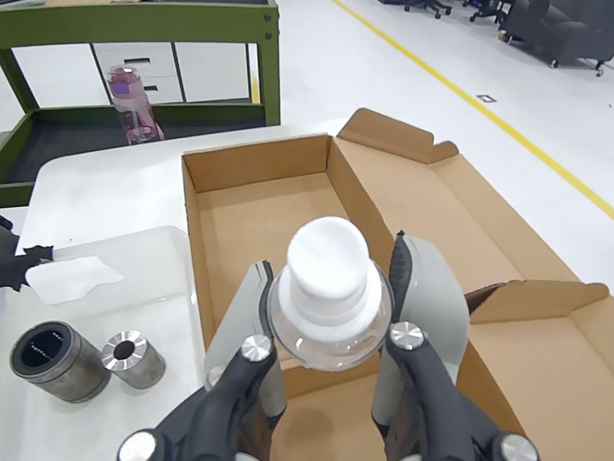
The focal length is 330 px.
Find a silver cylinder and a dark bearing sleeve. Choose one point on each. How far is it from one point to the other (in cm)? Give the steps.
Silver cylinder: at (135, 358), depth ≈ 28.5 cm
Dark bearing sleeve: at (55, 361), depth ≈ 25.8 cm
Gap in the image plane ≈ 5.2 cm
Depth gap = 28.5 − 25.8 = 2.7 cm
Distance = √(gap in the image plane² + depth gap²) = √(5.2² + 2.7²) = 5.9 cm
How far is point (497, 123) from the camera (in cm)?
207.2
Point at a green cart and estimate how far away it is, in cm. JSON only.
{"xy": [85, 24], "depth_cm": 47.3}
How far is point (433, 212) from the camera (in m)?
0.46
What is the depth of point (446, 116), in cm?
204.5
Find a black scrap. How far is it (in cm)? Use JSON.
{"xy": [16, 263], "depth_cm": 28.0}
